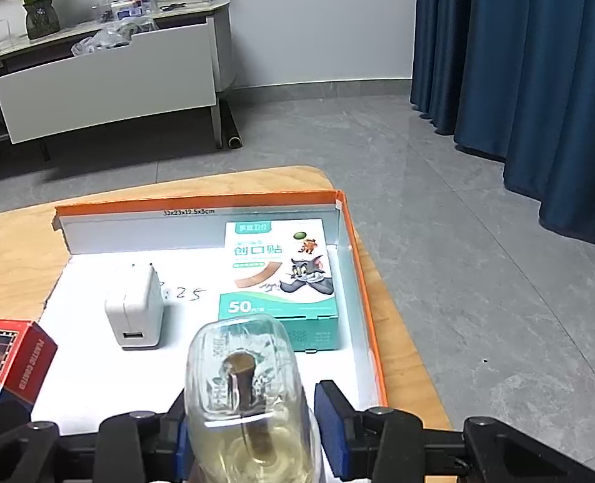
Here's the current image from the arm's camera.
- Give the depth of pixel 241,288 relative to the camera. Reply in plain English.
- Estimated at 0.28 meters.
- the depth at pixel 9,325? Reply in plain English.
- Roughly 0.15 meters from the viewpoint.
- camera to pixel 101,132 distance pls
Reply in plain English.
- About 1.57 meters from the camera.
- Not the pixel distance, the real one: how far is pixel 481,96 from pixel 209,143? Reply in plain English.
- Roughly 0.86 meters in a straight line.
